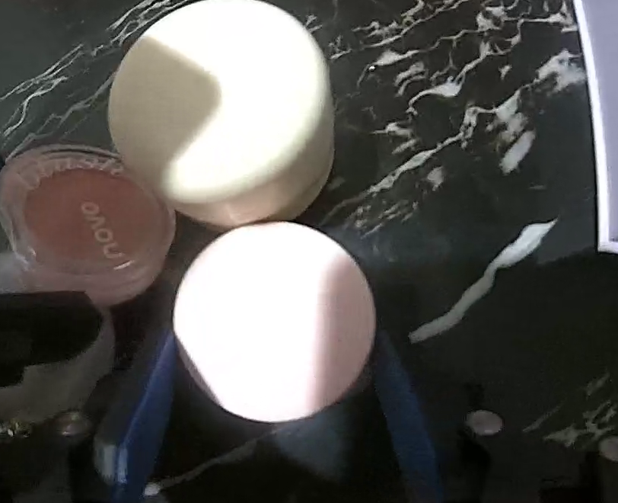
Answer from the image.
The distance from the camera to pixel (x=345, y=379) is 11.1 centimeters.
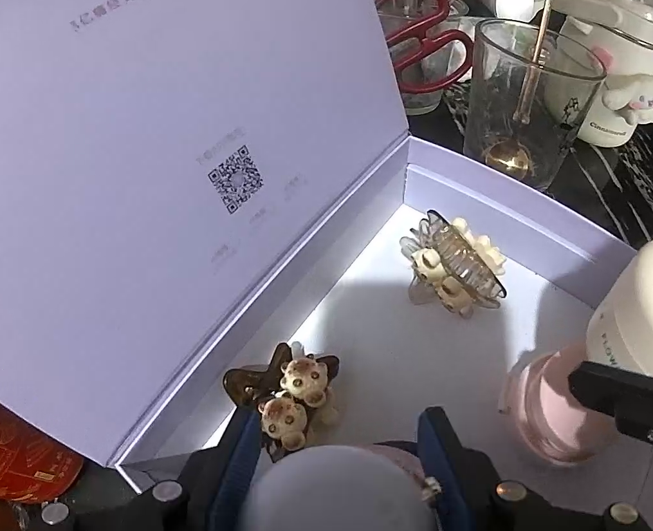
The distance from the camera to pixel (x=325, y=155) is 17.3 centimeters.
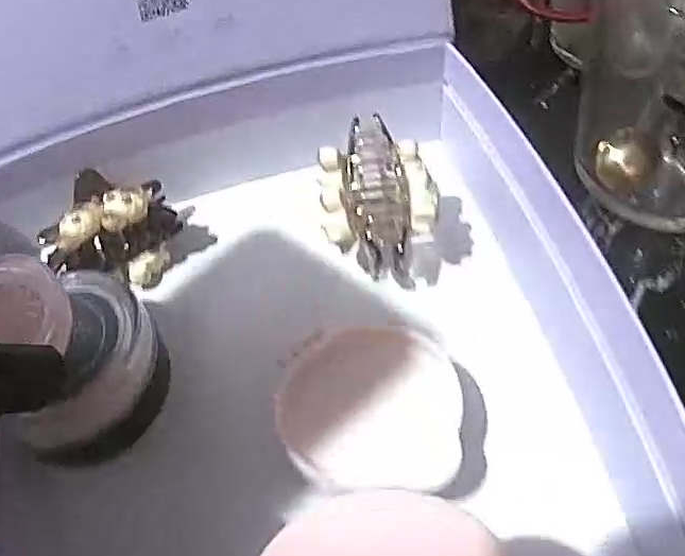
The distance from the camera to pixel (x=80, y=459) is 22.0 centimeters.
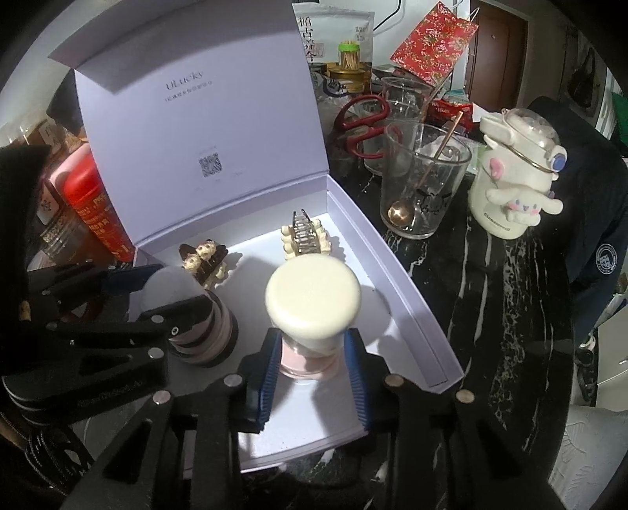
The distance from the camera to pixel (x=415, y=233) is 24.4 centimeters.
